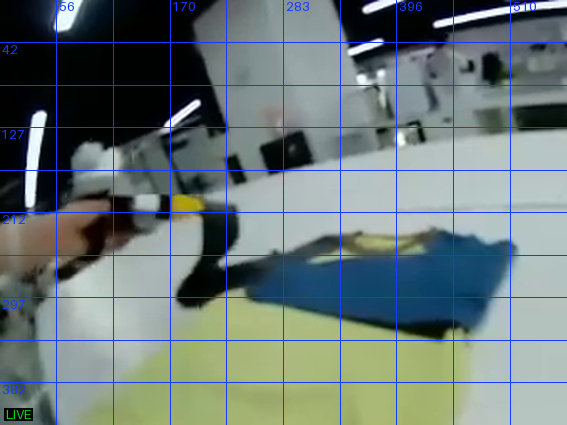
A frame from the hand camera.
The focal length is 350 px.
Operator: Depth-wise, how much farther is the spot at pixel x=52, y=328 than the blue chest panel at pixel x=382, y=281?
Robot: 44 centimetres
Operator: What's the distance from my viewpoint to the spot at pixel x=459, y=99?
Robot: 218 centimetres
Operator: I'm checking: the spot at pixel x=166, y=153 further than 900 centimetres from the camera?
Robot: no
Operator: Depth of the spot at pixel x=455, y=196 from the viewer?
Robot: 54 centimetres
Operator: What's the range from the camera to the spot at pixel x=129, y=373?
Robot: 39 centimetres
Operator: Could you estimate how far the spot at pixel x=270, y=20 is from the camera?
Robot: 266 centimetres
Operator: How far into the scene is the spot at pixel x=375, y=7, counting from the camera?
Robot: 443 centimetres
